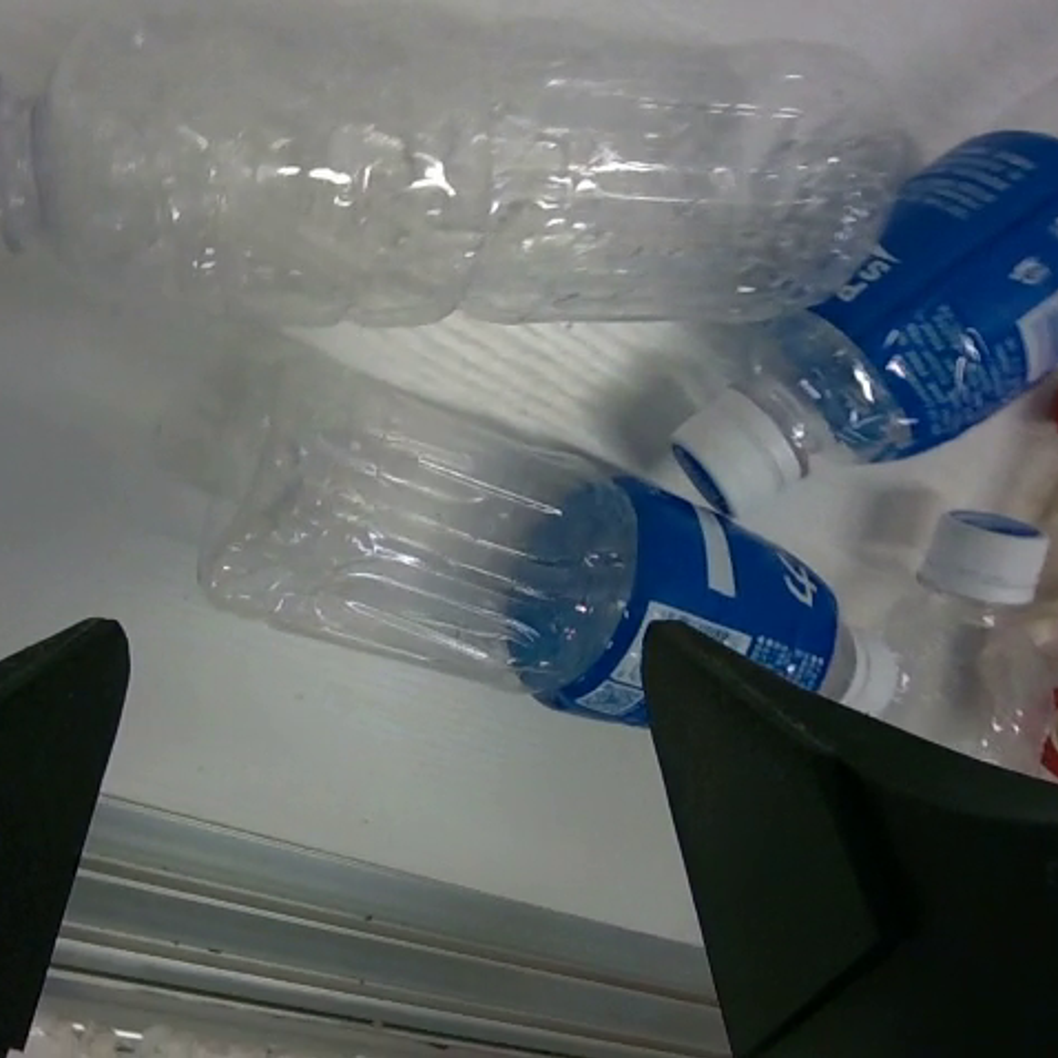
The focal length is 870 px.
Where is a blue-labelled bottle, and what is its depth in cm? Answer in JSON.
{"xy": [988, 286], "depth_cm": 20.2}
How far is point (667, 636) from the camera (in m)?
0.14
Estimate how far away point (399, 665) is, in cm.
26.5
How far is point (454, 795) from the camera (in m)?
0.29
